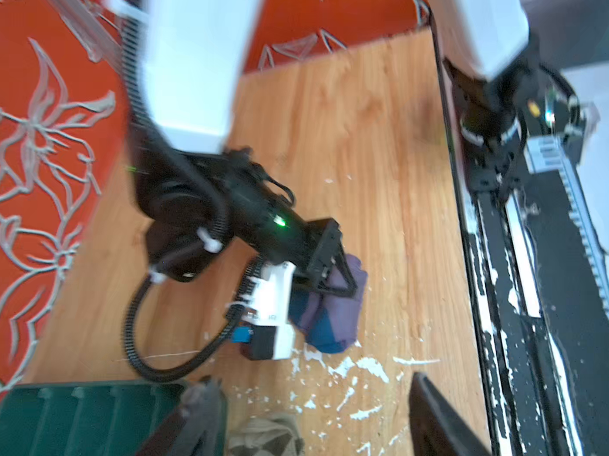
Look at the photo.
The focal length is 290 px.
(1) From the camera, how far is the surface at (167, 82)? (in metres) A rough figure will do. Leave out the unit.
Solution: 0.17
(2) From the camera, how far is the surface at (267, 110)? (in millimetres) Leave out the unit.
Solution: 584
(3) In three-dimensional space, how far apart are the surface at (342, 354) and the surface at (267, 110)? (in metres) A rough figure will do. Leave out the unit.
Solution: 0.45
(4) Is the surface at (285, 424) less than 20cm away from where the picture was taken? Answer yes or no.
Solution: No
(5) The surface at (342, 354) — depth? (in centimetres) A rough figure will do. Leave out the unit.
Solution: 36
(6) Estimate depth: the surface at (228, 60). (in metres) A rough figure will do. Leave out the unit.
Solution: 0.18
